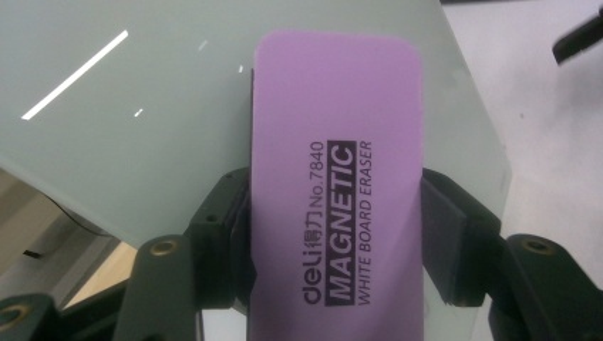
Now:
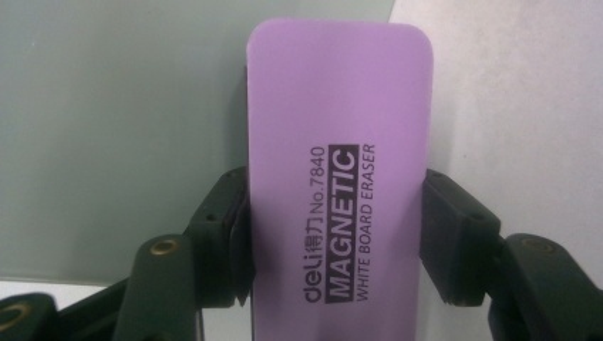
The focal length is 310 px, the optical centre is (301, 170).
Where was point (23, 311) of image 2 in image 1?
on the gripper
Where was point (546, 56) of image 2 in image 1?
out of view
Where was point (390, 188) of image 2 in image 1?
moved
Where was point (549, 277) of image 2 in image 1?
on the gripper
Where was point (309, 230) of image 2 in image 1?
moved
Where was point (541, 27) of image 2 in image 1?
out of view
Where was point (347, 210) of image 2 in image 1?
moved
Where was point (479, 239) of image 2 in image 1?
on the gripper
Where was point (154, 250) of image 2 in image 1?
on the gripper
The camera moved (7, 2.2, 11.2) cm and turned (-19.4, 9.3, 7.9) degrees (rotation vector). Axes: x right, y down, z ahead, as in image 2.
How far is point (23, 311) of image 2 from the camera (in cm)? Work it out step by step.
In image 1: it moves with the camera, so can't triangulate
Depth by eye: about 5.3 cm
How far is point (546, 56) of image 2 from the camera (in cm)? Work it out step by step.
In image 1: out of view, so can't triangulate
Depth by eye: about 14.0 cm
